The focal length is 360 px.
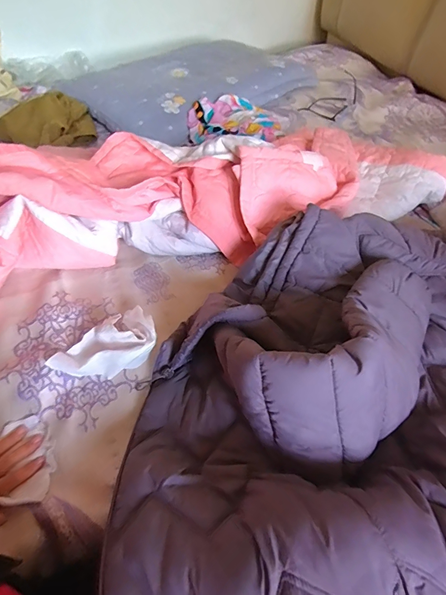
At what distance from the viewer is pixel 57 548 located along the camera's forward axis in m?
0.410

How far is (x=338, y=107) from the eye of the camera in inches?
43.40

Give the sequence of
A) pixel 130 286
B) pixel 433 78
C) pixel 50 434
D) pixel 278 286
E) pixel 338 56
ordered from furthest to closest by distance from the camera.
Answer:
1. pixel 338 56
2. pixel 433 78
3. pixel 130 286
4. pixel 278 286
5. pixel 50 434

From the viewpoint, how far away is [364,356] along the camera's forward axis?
35.9 centimetres

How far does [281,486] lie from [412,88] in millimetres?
1247

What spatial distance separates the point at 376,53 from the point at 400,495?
1.491 meters

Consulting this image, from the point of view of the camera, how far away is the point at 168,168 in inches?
28.31

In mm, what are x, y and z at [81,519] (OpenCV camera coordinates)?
(-166, 259, 421)

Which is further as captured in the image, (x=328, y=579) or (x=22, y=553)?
(x=22, y=553)

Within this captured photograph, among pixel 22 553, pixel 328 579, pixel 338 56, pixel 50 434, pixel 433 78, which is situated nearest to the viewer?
pixel 328 579

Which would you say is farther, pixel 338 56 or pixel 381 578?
pixel 338 56

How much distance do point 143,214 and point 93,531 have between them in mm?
475

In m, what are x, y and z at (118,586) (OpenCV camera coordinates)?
(-0.091, 0.250, 0.312)

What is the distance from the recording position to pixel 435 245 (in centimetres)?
59.4

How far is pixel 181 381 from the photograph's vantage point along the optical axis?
1.713 feet

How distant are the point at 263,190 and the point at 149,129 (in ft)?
1.441

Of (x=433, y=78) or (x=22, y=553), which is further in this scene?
(x=433, y=78)

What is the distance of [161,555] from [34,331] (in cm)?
40.3

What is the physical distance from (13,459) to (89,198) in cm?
40.6

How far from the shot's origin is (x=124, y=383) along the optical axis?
544 mm

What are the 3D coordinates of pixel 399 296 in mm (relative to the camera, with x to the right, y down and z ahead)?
(261, -1, 532)

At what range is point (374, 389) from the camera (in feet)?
1.220

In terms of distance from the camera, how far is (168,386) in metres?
0.517
